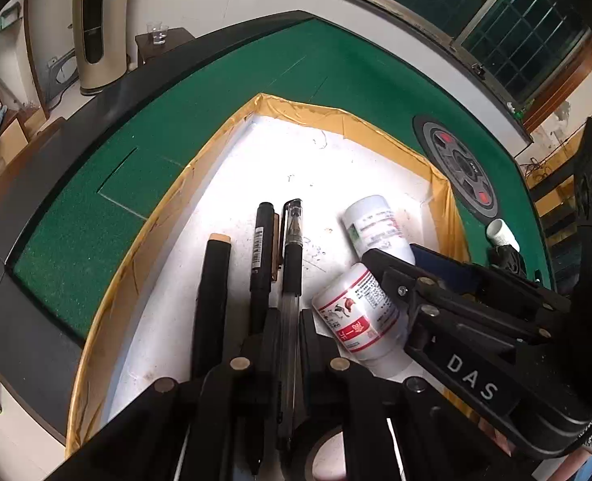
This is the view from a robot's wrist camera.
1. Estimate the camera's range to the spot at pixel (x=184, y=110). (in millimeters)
176 millimeters
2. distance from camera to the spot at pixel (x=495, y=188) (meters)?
0.359 meters
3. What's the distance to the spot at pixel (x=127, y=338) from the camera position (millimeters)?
87 millimeters
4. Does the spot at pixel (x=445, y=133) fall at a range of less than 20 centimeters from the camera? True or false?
false
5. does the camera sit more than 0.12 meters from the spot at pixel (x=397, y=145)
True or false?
true
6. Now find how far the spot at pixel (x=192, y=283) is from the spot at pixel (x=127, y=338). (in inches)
1.7 inches
